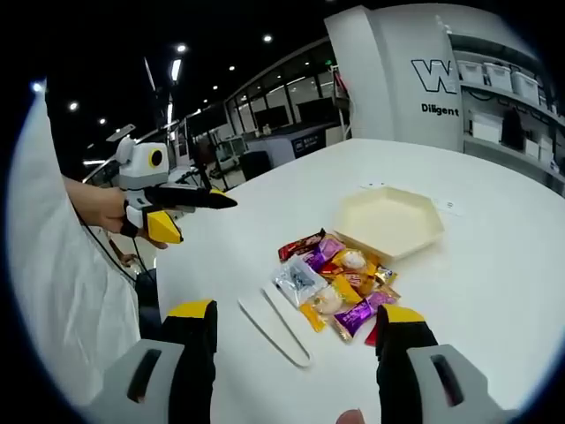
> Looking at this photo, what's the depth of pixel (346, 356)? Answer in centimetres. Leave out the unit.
16.2
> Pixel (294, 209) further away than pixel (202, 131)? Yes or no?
No
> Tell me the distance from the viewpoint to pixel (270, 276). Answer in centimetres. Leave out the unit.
29.6
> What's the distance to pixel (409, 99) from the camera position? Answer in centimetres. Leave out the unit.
170.4
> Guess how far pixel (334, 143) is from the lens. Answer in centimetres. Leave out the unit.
244.4
